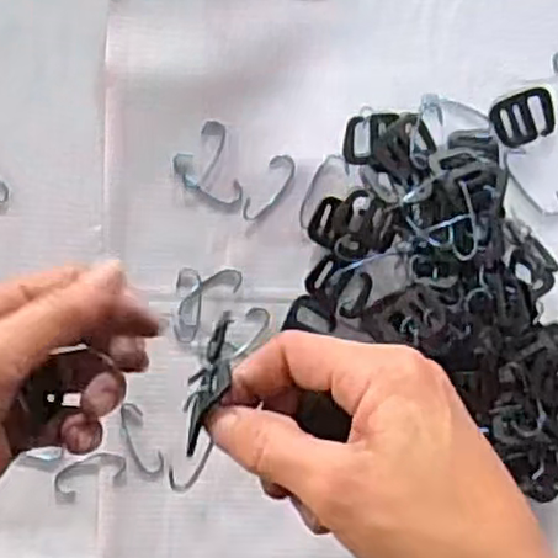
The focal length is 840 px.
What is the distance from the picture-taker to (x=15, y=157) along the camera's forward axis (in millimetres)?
429

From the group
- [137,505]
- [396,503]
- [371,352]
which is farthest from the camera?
[137,505]

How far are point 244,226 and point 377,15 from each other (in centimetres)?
12.8

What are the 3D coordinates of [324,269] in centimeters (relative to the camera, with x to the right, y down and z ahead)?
(2.3, -0.5, 43.4)

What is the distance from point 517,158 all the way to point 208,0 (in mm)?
180

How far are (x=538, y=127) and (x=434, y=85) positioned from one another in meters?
0.059

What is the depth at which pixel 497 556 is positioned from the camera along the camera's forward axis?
9.34 inches

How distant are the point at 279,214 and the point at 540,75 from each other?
15.3 cm

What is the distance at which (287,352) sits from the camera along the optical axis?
0.929 ft

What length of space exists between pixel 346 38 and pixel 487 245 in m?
0.128

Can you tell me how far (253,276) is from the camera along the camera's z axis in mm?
433

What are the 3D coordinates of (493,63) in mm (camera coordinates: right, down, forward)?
(110, -111, 439)

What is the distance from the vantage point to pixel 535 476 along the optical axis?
1.404ft

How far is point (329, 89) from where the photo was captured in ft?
1.430

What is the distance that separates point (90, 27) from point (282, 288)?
167 mm

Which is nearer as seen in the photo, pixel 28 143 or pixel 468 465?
pixel 468 465

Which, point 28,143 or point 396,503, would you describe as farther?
point 28,143

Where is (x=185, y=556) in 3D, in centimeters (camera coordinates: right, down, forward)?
(-4.8, 14.1, 42.7)

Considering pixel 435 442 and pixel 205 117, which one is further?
pixel 205 117

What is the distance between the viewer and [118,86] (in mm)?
430

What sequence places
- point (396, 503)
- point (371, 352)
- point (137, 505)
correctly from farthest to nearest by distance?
point (137, 505) → point (371, 352) → point (396, 503)

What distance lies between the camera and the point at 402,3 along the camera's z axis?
0.437 metres

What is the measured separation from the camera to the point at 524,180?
1.455 feet
